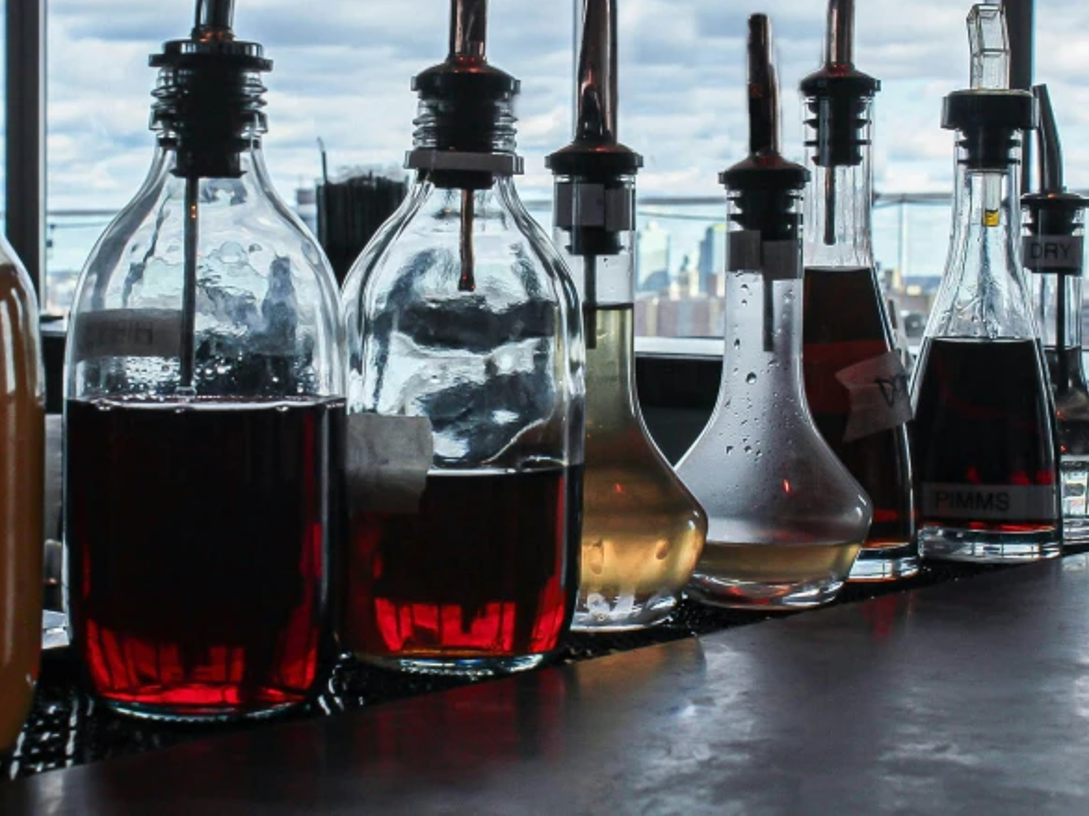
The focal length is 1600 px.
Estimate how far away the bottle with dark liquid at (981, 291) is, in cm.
82.0
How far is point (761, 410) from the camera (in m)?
0.70
